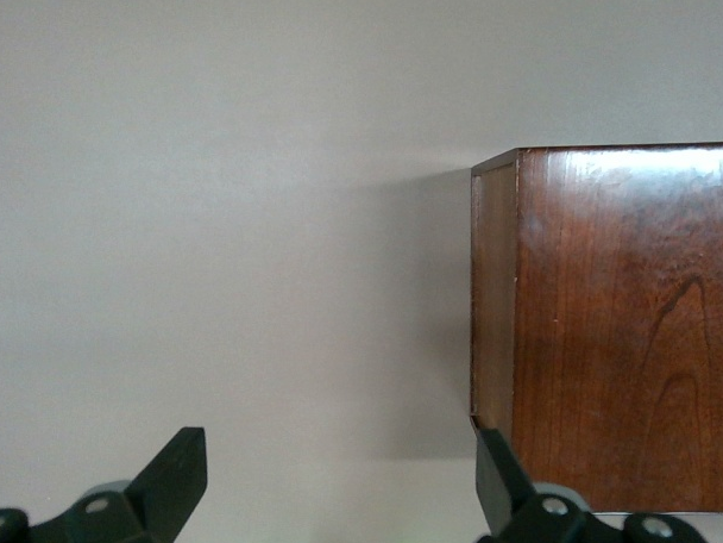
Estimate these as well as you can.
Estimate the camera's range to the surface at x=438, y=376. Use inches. It's about 25.2 in away.
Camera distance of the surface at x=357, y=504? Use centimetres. Roughly 67.2 cm from the viewpoint.
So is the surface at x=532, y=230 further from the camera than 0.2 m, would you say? yes
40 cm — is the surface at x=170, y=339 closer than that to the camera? no
